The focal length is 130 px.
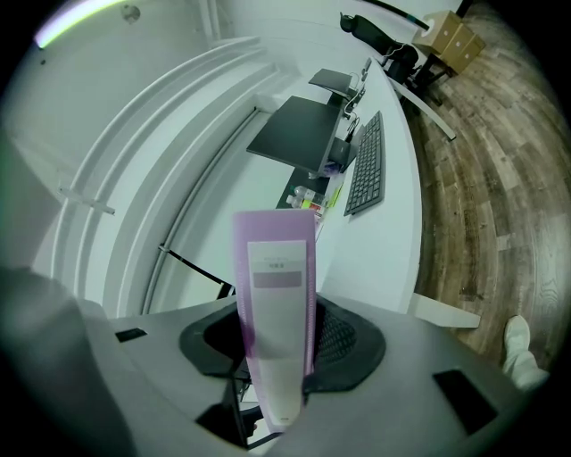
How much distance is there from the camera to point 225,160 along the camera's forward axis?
109.6 cm

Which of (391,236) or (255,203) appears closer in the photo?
(391,236)

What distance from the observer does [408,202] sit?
168 millimetres

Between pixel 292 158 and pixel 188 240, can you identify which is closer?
pixel 292 158

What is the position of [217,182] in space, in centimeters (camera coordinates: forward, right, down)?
(104.1, -56.5, -36.8)

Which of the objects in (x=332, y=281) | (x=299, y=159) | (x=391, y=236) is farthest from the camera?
(x=299, y=159)

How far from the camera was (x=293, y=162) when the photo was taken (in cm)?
48.0

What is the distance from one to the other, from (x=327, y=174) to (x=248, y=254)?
0.75 meters

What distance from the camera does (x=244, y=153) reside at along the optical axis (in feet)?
3.69

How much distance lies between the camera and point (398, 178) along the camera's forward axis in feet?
0.67

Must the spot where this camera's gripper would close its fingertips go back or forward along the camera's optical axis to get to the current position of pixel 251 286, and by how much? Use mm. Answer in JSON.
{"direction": "back", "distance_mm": 40}

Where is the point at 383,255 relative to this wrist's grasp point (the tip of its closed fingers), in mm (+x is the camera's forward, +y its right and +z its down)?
(82, 169, -4)

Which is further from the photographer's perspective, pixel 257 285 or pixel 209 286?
pixel 209 286

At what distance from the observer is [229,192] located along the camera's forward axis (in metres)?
1.03

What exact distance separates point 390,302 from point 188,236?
119.1cm

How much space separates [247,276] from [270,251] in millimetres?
18

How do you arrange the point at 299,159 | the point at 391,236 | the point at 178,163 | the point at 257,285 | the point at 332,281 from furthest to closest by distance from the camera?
the point at 178,163 → the point at 299,159 → the point at 332,281 → the point at 391,236 → the point at 257,285

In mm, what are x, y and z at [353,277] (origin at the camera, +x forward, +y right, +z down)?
(242, 139, 102)

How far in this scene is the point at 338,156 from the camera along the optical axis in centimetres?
58.3

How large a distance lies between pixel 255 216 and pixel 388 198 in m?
0.27

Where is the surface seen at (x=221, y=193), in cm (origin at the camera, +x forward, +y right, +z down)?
(102.3, -50.8, -26.7)

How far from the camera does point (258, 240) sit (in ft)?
0.23

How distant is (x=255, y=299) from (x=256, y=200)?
39.88 inches

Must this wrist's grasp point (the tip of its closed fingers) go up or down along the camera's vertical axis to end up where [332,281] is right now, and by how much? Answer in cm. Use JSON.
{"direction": "down", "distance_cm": 8.9}

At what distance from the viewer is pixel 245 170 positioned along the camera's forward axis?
3.557 feet

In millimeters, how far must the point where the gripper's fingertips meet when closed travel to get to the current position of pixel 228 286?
939

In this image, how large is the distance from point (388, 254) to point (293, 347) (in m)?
0.20
